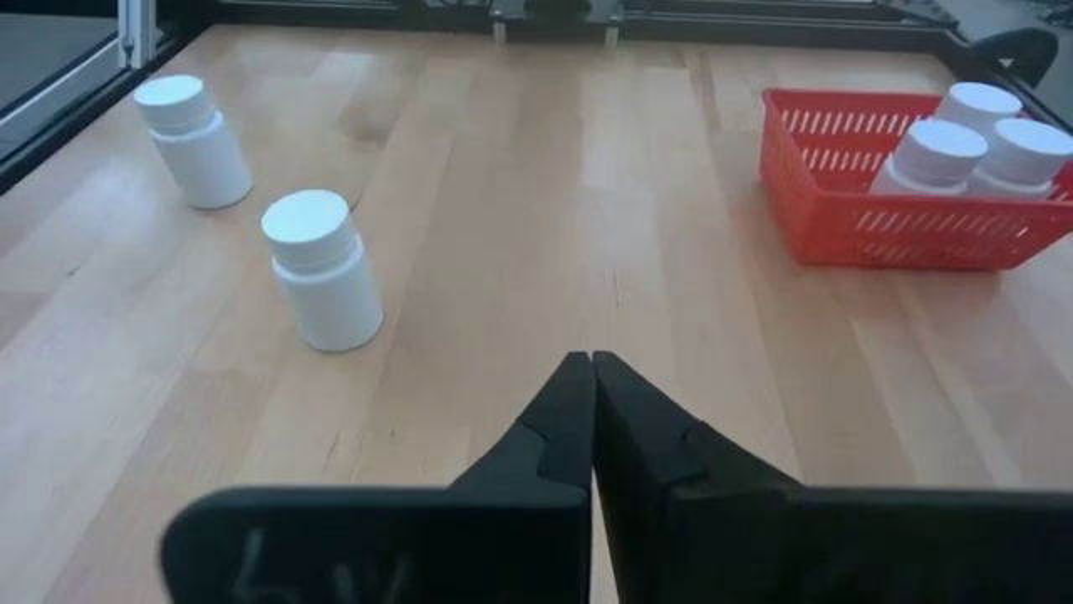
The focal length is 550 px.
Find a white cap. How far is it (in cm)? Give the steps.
Location: (307, 227)
Endpoints: (271, 241), (348, 216)
Size in pixels = sqrt((348 - 271)^2 + (241 - 216)^2) = 81 px
Real size: about 3.2 cm
Distance = focal length * real size / size in pixels = 550 * 3.2 / 81 = 21.7 cm
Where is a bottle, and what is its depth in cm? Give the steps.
Location: (322, 270)
Endpoints: (297, 193), (348, 348)
Size in pixels = sqrt((348 - 297)^2 + (348 - 193)^2) = 163 px
Real size: about 7.6 cm
Distance = focal length * real size / size in pixels = 550 * 7.6 / 163 = 25.6 cm
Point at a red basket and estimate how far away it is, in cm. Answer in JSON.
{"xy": [832, 131], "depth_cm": 35.8}
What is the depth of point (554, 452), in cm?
6.6
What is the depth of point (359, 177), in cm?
37.2
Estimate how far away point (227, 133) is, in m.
0.331
